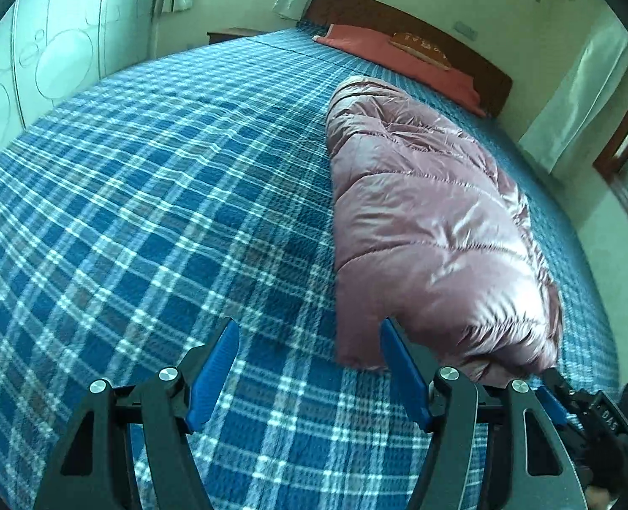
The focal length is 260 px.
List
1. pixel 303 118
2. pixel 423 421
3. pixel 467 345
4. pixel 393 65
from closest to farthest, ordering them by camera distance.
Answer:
pixel 423 421 → pixel 467 345 → pixel 303 118 → pixel 393 65

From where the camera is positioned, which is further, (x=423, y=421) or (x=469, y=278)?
(x=469, y=278)

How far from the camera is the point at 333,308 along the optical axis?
189 millimetres

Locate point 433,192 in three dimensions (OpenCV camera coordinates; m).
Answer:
(0.086, -0.045, 0.170)

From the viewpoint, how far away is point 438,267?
0.13m

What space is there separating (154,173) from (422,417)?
10.50 inches

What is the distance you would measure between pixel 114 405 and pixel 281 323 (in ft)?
0.41

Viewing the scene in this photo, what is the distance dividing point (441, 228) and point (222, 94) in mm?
367

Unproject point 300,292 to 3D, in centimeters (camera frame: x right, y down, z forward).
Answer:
(-0.9, 2.7, 18.7)

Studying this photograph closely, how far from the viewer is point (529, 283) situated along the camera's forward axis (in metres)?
0.14

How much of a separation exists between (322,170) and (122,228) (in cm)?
20.9

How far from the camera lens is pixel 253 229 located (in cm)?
20.4

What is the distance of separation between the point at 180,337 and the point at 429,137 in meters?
0.29

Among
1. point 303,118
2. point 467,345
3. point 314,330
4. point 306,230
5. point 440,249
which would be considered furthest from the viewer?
point 303,118

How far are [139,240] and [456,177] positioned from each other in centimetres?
26.3

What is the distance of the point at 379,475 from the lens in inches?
4.73

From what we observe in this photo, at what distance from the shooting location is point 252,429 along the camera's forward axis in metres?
0.12

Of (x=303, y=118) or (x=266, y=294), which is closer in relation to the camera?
(x=266, y=294)

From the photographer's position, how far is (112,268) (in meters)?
0.15

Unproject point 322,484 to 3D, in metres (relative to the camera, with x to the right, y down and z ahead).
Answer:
(0.006, 0.137, 0.111)

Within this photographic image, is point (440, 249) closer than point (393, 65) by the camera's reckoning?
Yes

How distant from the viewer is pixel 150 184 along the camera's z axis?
0.654 feet

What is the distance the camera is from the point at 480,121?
997 millimetres
